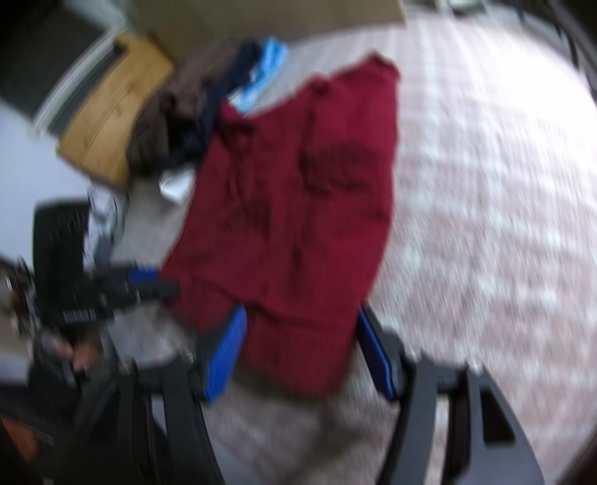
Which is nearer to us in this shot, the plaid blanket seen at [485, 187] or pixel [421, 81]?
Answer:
The plaid blanket seen at [485, 187].
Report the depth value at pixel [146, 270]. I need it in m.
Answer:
0.192 metres.
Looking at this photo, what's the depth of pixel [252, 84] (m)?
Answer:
0.260 metres.
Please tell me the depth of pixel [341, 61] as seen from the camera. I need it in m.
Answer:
0.188 metres.
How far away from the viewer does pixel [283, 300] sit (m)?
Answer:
0.127 metres.
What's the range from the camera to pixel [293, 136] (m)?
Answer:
0.178 metres.
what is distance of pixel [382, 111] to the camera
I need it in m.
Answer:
0.138 metres.
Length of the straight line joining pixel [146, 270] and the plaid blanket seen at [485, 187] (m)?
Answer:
0.280 metres.
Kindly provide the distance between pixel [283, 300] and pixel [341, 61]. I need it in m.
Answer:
0.249 metres.
